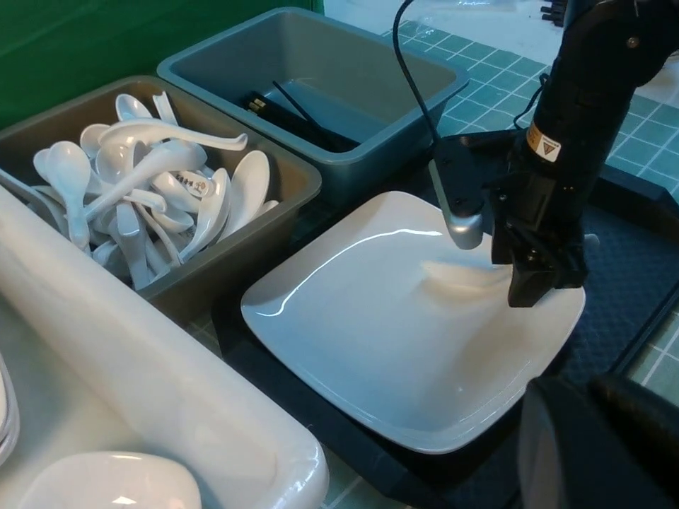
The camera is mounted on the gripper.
Is the camera closer to the spot at column 672, row 219 than to the spot at column 153, row 302? Nope.
Measure the straight-line distance from the spot at column 582, row 151 to the spot at column 139, row 320. Tell me briefly. 0.307 meters or so.
Could you tell me how far apart the spot at column 311, row 457 and the spot at column 153, row 302 really are? Tell me briefly. Straight line: 0.215 meters.
I'd like to know which is nearer the camera: the spot at column 582, row 151 or the spot at column 311, row 457. Tell me briefly. The spot at column 311, row 457.
